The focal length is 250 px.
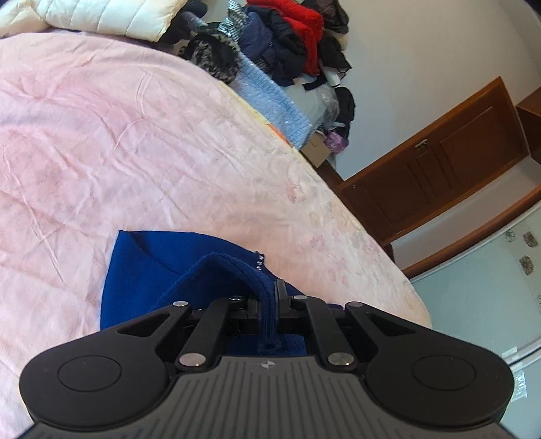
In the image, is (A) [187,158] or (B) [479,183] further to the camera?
(B) [479,183]

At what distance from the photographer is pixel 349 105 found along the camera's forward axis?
179.0 cm

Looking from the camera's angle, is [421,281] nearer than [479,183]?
Yes

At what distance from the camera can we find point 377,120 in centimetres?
194.9

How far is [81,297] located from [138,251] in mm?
67

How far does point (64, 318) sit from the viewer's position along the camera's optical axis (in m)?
0.133

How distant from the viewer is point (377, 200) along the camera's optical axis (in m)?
2.395

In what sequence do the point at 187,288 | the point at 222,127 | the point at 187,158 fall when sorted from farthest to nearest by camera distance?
the point at 222,127, the point at 187,158, the point at 187,288

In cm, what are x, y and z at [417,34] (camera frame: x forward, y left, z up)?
(135.4, -123.9, 157.6)

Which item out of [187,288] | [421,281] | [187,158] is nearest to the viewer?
[187,288]

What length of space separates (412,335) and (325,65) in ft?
5.842

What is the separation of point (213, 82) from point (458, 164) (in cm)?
251.4

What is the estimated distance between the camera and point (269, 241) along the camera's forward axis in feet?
1.135

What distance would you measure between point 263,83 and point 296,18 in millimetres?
887

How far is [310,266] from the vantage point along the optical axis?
389 millimetres

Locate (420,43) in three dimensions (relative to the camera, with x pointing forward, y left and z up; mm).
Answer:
(1397, -1279, 1508)

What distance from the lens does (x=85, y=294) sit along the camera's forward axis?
155mm

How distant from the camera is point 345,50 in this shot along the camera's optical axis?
1.632m

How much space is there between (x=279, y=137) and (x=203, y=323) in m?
0.516

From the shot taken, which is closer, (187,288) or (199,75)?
(187,288)

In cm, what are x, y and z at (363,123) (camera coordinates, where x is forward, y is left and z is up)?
(200.2, -85.3, 90.0)

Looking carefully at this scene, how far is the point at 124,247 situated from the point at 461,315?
1496mm

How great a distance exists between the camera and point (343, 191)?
2394 millimetres
